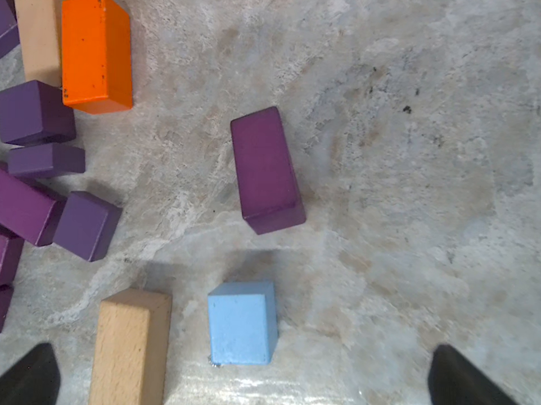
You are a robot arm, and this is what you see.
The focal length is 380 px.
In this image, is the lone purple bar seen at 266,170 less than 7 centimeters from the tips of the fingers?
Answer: Nope
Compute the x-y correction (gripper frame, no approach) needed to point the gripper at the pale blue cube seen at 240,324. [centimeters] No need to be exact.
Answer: Left by 1 centimeter, then down by 8 centimeters
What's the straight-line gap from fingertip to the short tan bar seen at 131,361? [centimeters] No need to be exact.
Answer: 14 centimeters
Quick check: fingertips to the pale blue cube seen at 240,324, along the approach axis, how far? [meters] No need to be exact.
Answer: 0.08 meters
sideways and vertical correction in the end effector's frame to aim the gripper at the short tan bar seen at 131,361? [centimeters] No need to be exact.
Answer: Left by 7 centimeters, down by 10 centimeters
